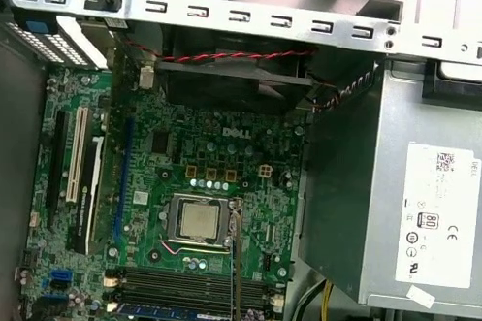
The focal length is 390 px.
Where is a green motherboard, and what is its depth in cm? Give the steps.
Pixel: (140, 173)
Endpoints: (34, 186), (295, 222)
Size in pixels = sqrt((295 - 34)^2 + (222 - 186)^2) = 263 px
Actual size ≈ 24.3 cm
Depth = focal length * actual size / size in pixels = 390 * 24.3 / 263 = 36.0 cm
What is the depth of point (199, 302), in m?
0.35
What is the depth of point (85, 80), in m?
0.36
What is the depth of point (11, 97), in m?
0.30
